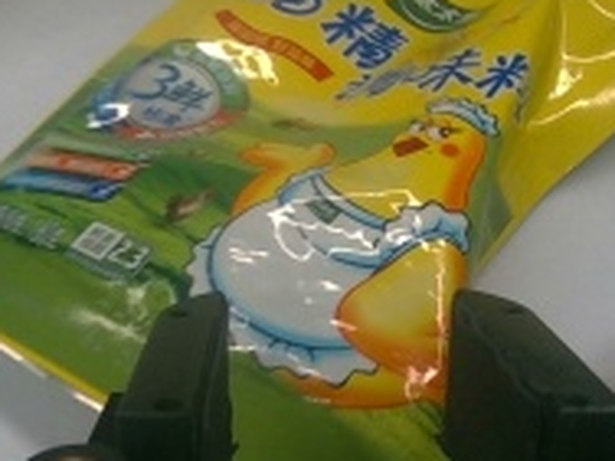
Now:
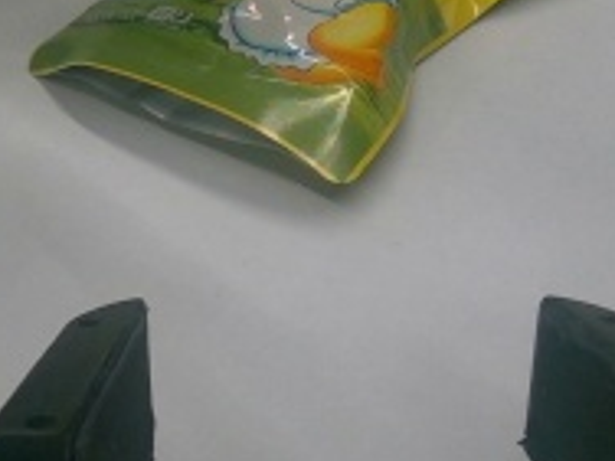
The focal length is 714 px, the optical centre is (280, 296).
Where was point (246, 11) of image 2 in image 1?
[233, 251]
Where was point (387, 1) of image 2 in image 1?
[452, 238]
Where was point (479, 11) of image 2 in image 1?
[553, 179]
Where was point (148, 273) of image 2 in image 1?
out of view
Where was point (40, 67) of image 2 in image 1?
out of view
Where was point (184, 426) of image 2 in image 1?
out of view
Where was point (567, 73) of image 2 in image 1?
out of view
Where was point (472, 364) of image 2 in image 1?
out of view
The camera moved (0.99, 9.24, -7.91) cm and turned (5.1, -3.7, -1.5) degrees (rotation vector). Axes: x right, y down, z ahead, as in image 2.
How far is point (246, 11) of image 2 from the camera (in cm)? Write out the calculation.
Same point in image 1: (233, 251)
Lens distortion: small
With the camera's turn undone = (233, 251) rotated by (-5.1, 3.7, 1.5) degrees = (280, 314)
Disparity in y = 314 − 11 = 303 px
Pixels from centre = 314 − 296 = 18 px
Depth = (focal length × move down − pixels from centre × move ahead) / disparity = (714 × 9.24 − 18 × (-7.91)) / 303 = (6597.36 − (-142.38)) / 303 = 6739.74 / 303 = 22.2 cm
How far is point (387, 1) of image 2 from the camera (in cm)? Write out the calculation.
Same point in image 1: (452, 238)
Lens distortion: small
With the camera's turn undone = (452, 238) rotated by (-5.1, 3.7, 1.5) degrees = (502, 306)
Disparity in y = 306 − 1 = 305 px
Pixels from centre = 306 − 296 = 10 px
Depth = (focal length × move down − pixels from centre × move ahead) / disparity = (714 × 9.24 − 10 × (-7.91)) / 305 = (6597.36 − (-79.1)) / 305 = 6676.46 / 305 = 21.9 cm
